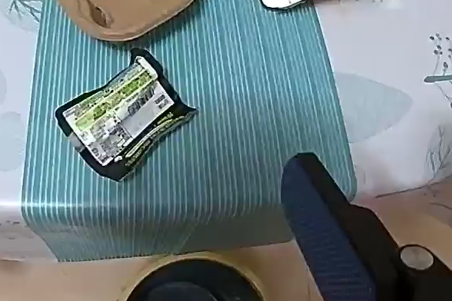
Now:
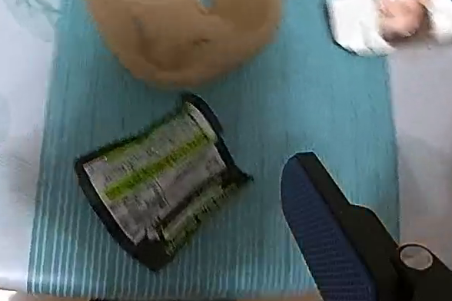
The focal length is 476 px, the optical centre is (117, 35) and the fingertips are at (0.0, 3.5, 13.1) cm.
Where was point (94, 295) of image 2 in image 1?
[75, 218]
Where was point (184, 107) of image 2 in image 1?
[135, 60]
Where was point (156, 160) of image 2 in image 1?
[112, 95]
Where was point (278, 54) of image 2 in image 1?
[214, 20]
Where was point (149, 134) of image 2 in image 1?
[110, 83]
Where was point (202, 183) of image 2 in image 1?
[156, 117]
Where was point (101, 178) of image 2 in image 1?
[74, 116]
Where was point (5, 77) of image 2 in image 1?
[2, 59]
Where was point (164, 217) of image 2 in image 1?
[126, 145]
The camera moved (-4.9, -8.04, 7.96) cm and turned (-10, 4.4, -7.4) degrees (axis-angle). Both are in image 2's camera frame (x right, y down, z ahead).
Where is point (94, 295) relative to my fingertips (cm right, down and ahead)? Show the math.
In image 1: (75, 218)
Lens distortion: too large to triangulate
Depth by eye ≈ 22.5 cm
Right of the camera ≈ -1.2 cm
Down from the camera ≈ 13.8 cm
From the fingertips = (right, down, depth) - fingertips = (-1.2, 13.8, 22.5) - (0.0, 3.5, 13.1) = (-1.2, 10.3, 9.4) cm
Between the fingers? no
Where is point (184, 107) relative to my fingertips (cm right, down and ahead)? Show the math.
In image 1: (135, 60)
Lens distortion: small
Corrected for the turn = (135, 60) rotated by (10, -4.4, 7.4) degrees = (100, -23)
Parallax in y = -23 - 107 = -130 px
Pixels from centre = -23 - 35 = -58 px
Depth = (focal length * move down - pixels from centre * move ahead) / parallax = (476 * (-8.04) - (-58) * 7.96) / (-130) = (-3827.04 - (-461.68)) / (-130) = -3365.36 / (-130) = 25.9 cm
Right of the camera = (x - centre x) * depth / focal length = (184 - 117) * 25.9 / 476 = 3.6 cm
Down from the camera = (y - centre y) * depth / focal length = (107 - 35) * 25.9 / 476 = 3.9 cm
From the fingertips = (right, down, depth) - fingertips = (3.6, 3.9, 25.9) - (0.0, 3.5, 13.1) = (3.6, 0.4, 12.8) cm
Between the fingers? no
